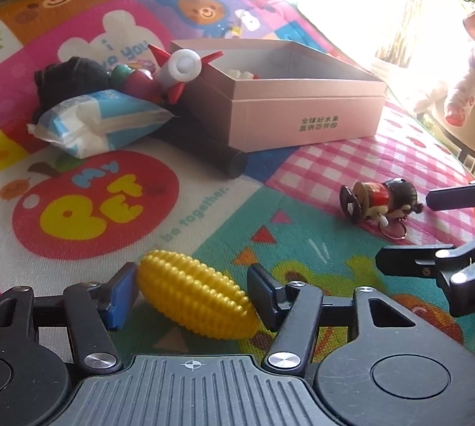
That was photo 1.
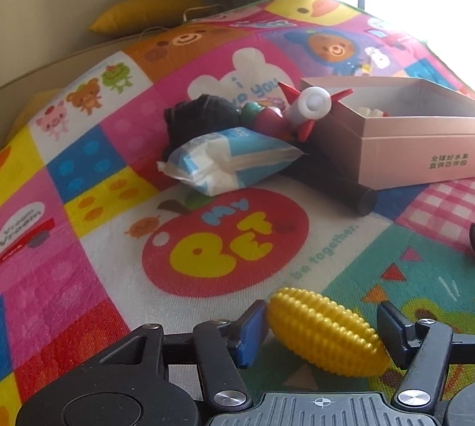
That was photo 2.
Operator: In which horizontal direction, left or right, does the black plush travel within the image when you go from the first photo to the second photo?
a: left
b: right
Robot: b: right
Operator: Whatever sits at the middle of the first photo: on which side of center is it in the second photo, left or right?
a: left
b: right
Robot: b: right
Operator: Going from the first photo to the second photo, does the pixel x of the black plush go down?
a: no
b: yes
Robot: a: no
